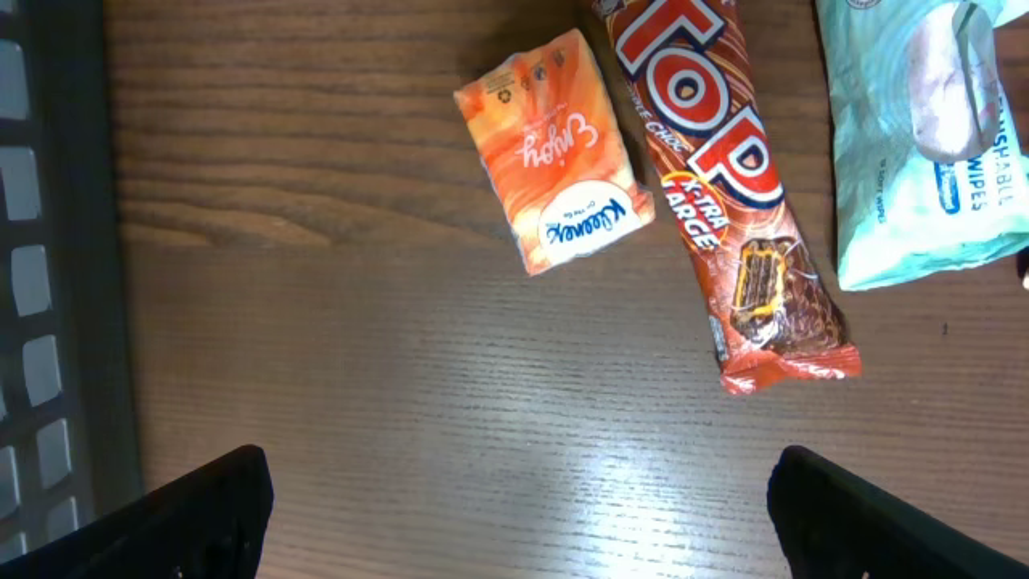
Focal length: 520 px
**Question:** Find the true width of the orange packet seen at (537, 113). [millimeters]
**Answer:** 48 mm

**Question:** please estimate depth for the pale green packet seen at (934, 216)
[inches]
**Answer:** 6.5 in

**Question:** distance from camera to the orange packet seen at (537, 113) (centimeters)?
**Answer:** 18.3 cm

